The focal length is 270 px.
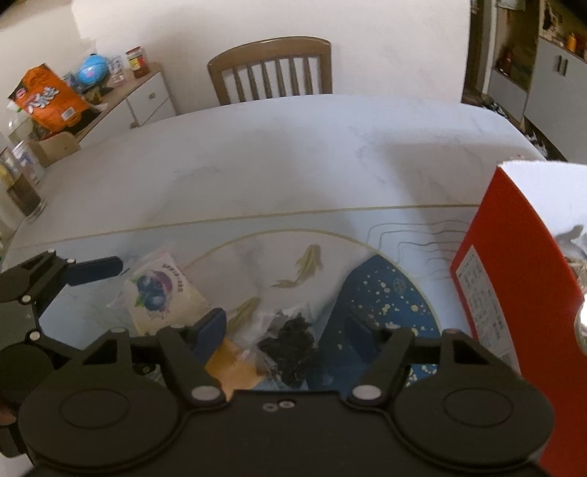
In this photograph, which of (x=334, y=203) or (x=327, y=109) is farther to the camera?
(x=327, y=109)

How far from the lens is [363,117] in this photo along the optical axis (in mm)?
365

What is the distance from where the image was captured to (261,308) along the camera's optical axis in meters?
0.210

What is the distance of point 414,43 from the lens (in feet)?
2.476

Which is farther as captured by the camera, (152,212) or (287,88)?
(287,88)

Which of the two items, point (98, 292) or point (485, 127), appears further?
point (485, 127)

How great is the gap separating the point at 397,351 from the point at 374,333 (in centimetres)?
3.4

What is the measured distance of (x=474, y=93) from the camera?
1995mm

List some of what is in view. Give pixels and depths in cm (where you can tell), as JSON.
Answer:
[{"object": "orange bag", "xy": [48, 98]}, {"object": "red box", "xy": [514, 275], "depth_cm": 11.8}, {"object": "blueberry packet", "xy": [161, 293], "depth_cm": 17.7}, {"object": "wooden chair", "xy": [273, 51], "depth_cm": 80.3}]

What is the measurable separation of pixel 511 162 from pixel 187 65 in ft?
3.848

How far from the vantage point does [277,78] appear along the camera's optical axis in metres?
0.914

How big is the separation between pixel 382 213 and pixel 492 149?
0.243 metres

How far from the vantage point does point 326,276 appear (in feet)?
0.719

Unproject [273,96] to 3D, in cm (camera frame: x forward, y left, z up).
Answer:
(98.2, 5.6, 62.2)

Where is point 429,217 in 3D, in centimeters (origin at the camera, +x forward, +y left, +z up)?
(24.0, -13.8, 3.3)

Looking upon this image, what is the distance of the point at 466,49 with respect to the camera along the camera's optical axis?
0.711 metres

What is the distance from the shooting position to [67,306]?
0.777 feet

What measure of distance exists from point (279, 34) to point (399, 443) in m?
1.133
